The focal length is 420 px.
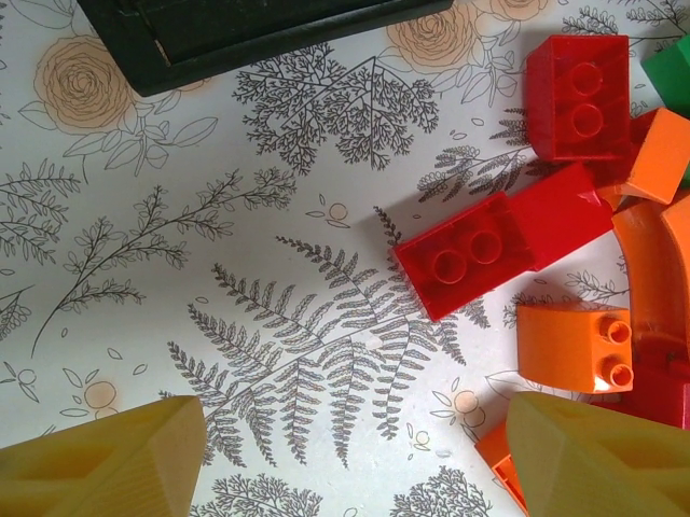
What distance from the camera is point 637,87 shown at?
18.5 cm

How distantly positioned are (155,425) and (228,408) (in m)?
0.108

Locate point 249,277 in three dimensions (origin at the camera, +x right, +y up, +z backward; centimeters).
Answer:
(-4.2, -0.8, -17.7)

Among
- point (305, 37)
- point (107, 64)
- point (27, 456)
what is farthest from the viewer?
point (107, 64)

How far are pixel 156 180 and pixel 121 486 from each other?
0.452ft

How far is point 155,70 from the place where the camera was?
142mm

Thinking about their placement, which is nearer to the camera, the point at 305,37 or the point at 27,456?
the point at 27,456

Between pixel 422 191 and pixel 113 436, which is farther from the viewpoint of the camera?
pixel 422 191

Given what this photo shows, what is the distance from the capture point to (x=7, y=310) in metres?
0.171

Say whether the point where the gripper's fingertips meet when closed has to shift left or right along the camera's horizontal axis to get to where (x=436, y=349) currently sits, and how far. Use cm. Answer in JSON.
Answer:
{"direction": "right", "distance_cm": 3.6}

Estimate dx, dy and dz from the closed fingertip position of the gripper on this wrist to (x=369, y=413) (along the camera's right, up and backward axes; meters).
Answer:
(0.007, -0.032, -0.087)

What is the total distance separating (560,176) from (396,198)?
0.066m

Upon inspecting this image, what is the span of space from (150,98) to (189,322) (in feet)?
0.311

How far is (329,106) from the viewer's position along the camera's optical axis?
0.178m

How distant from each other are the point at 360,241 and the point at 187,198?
7.5cm

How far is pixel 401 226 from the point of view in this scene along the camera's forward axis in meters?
0.180

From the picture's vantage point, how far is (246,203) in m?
0.176

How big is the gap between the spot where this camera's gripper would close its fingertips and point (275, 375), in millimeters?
92

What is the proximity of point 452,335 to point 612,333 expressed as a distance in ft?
0.199

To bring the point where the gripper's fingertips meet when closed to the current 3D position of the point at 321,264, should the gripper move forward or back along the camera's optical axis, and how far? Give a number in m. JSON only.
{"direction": "forward", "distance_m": 0.085}

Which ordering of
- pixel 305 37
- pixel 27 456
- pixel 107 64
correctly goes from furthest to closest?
pixel 107 64 > pixel 305 37 > pixel 27 456

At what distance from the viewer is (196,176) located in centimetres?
17.5

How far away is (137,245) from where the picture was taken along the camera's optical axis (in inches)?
6.85

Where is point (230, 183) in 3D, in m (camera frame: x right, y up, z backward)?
(-0.050, 0.032, -0.176)

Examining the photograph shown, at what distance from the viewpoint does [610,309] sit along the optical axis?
15.8cm

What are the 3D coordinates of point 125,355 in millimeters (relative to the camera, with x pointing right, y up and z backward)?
(-93, -41, -174)
